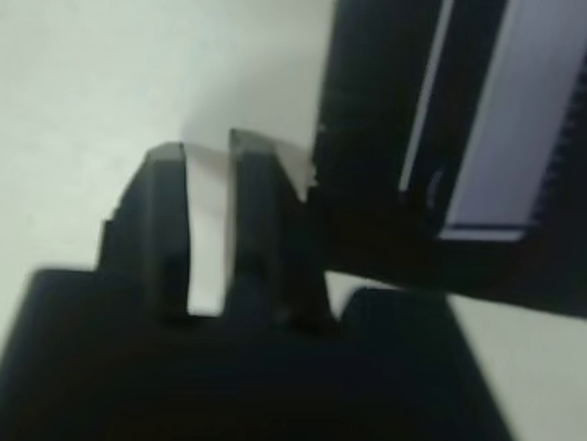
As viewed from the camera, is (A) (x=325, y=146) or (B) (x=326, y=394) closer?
(B) (x=326, y=394)

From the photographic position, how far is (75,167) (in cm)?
14.0

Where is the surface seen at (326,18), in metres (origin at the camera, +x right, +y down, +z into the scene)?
(0.008, -0.048, 0.114)

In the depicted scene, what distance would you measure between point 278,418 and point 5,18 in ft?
0.443

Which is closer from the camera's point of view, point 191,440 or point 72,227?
point 191,440

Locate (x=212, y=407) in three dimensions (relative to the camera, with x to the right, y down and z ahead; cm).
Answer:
(-0.8, 1.8, 4.6)

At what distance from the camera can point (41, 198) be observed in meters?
0.145

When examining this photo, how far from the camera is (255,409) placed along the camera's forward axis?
0.047 m

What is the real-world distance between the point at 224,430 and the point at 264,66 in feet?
0.313

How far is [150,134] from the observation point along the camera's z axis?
132 mm

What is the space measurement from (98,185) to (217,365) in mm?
108

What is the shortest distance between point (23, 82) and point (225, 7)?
0.217ft

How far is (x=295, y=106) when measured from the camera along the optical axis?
0.124 m

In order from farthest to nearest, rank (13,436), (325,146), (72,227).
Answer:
(72,227) → (325,146) → (13,436)

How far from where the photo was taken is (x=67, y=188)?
0.143m

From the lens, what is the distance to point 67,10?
121mm

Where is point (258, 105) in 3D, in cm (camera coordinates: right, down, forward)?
(-0.9, -3.0, 12.5)

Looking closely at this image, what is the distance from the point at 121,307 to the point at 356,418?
0.027 meters

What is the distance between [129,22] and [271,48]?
3.9 cm

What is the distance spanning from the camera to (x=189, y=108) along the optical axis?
0.128 m

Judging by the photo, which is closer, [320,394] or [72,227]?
[320,394]

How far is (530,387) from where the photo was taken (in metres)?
0.140

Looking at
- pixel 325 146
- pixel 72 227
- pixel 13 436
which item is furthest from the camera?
pixel 72 227
